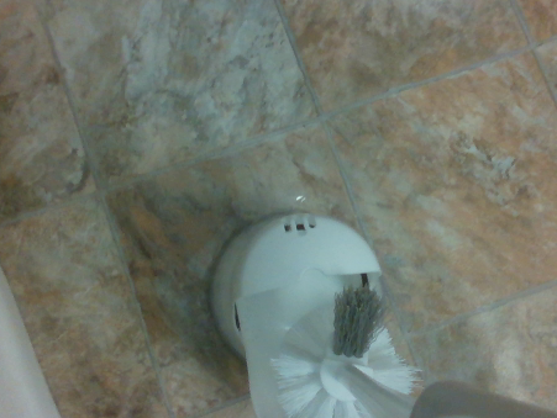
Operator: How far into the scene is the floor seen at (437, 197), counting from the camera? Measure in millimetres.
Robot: 613mm
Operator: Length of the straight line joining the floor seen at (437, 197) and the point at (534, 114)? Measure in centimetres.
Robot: 11.1cm
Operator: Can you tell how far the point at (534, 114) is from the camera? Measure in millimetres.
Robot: 629mm
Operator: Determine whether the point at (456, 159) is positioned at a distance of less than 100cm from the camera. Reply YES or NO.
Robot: YES
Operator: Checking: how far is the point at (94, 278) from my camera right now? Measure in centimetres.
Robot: 59.4cm
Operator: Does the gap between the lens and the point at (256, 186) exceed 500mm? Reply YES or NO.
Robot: YES
